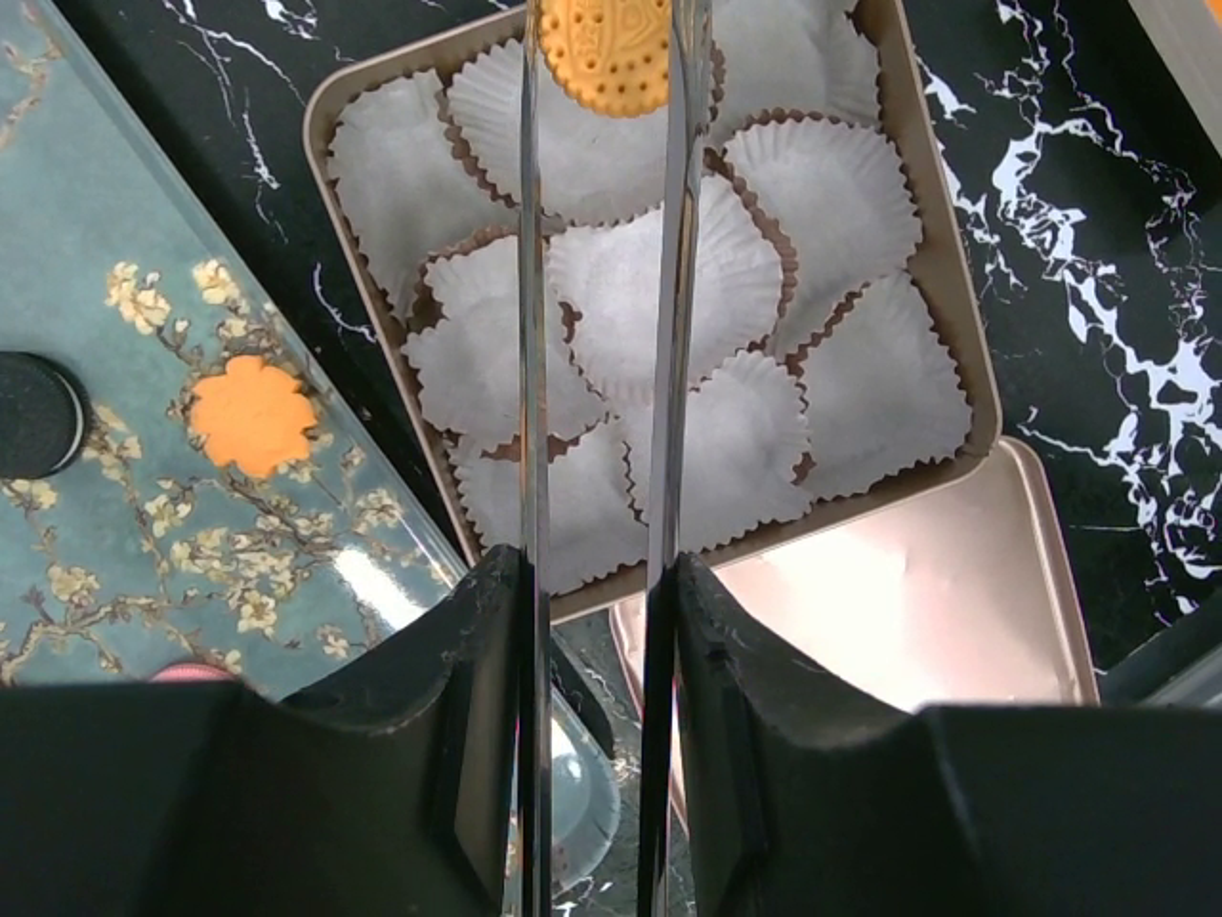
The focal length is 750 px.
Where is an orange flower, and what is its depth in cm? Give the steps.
Position in the image: (252, 415)
Edges: (225, 370), (277, 465)
Size in the image = √((277 − 225)² + (465 − 370)²) = 108 px
Real size ≈ 3.8 cm
Depth = focal length × real size / size in the image = 750 × 3.8 / 108 = 26.4 cm
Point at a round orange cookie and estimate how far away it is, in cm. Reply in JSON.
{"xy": [604, 46], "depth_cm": 14.6}
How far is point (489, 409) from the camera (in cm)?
25.9
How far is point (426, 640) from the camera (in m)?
0.09
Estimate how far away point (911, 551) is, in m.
0.31
